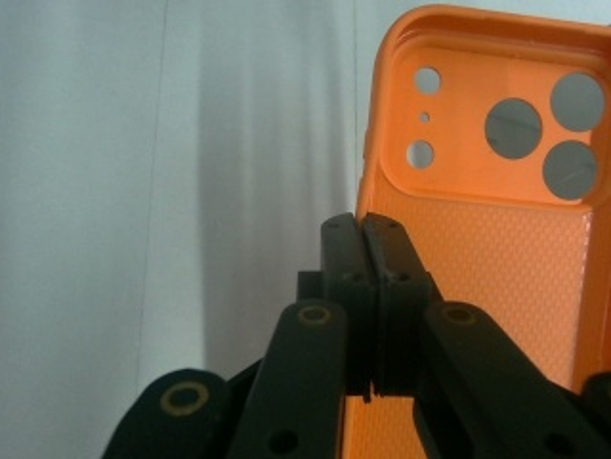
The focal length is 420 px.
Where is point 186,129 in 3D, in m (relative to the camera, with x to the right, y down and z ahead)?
(-0.048, -0.041, 0.171)

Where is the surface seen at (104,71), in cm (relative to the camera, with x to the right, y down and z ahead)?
(-7.7, -6.0, 16.0)

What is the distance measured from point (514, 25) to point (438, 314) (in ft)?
0.236

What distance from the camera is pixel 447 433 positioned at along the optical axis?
0.064 m

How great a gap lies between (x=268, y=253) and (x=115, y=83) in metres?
0.089

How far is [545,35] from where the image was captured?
0.313 ft

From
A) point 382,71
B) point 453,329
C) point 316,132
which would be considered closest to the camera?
point 453,329

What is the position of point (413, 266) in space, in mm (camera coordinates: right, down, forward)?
(21, 7, 79)

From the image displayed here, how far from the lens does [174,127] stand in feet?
0.553

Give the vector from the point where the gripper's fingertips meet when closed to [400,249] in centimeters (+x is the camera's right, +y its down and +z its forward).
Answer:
(0.7, -0.2, -2.6)

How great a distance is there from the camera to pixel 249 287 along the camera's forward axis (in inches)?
6.77

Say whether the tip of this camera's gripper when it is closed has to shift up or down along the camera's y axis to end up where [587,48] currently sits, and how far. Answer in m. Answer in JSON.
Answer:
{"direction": "up", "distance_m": 0.050}

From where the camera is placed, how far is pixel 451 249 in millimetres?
111

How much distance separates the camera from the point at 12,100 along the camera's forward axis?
0.479ft

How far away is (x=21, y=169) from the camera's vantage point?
0.473 ft

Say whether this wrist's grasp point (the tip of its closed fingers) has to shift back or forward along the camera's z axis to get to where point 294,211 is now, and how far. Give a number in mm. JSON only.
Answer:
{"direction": "forward", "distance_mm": 74}

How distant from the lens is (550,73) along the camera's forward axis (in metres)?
0.099

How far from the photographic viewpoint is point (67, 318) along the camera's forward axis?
0.143 m

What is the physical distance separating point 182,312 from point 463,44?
0.129m

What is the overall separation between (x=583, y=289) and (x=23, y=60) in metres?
0.195

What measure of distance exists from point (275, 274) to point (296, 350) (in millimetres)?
117

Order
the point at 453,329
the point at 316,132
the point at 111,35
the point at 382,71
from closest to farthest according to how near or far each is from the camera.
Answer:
the point at 453,329
the point at 382,71
the point at 111,35
the point at 316,132

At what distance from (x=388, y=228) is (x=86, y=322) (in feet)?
0.367

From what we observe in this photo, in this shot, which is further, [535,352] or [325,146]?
[325,146]

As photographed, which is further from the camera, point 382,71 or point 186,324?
point 186,324

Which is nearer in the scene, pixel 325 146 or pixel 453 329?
pixel 453 329

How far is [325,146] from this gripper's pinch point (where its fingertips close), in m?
0.098
